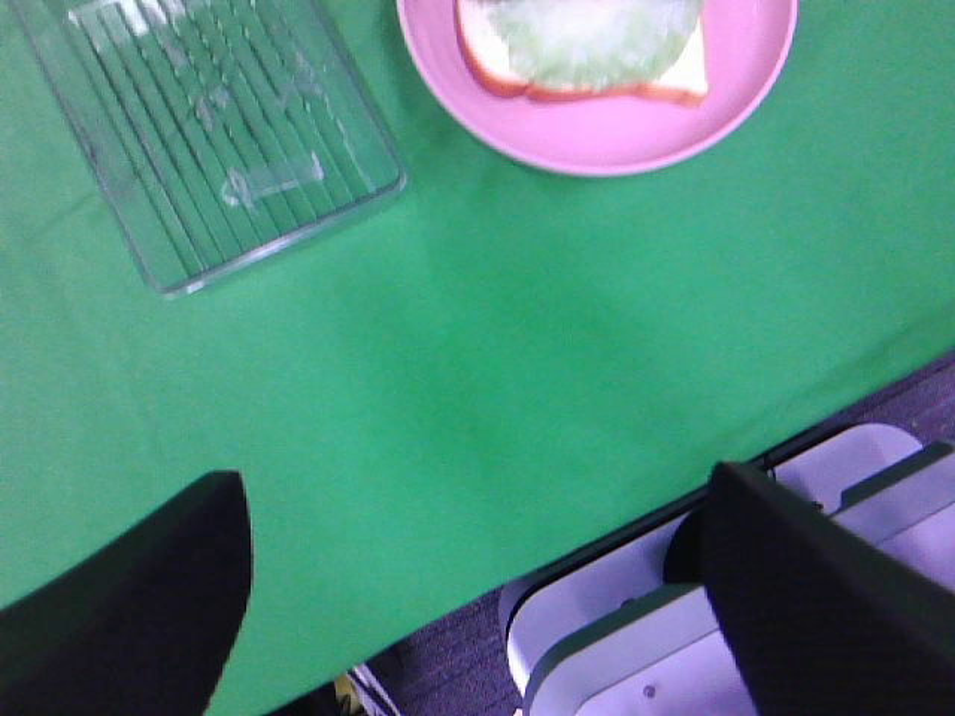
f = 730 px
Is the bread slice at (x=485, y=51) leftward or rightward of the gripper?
Right
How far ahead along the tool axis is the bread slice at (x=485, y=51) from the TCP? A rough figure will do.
31 cm
